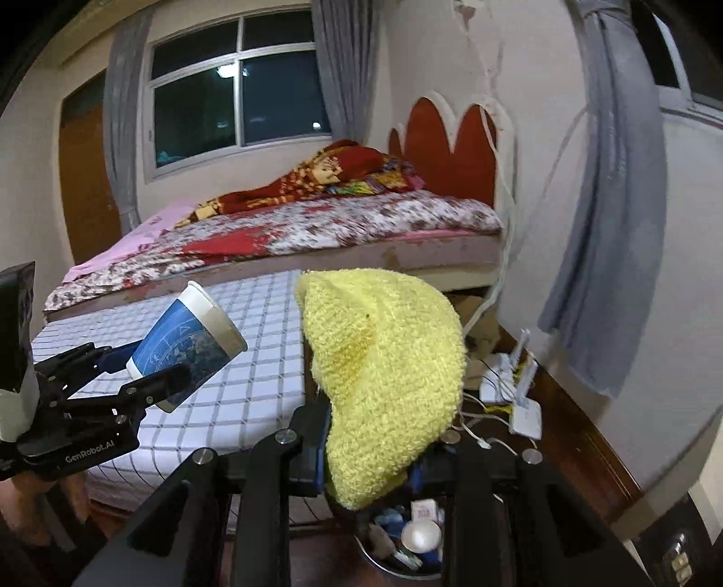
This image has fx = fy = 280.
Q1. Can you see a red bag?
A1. No.

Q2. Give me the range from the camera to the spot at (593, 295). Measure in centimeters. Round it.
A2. 43 centimetres.

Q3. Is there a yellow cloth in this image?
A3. Yes.

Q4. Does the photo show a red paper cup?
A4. No.

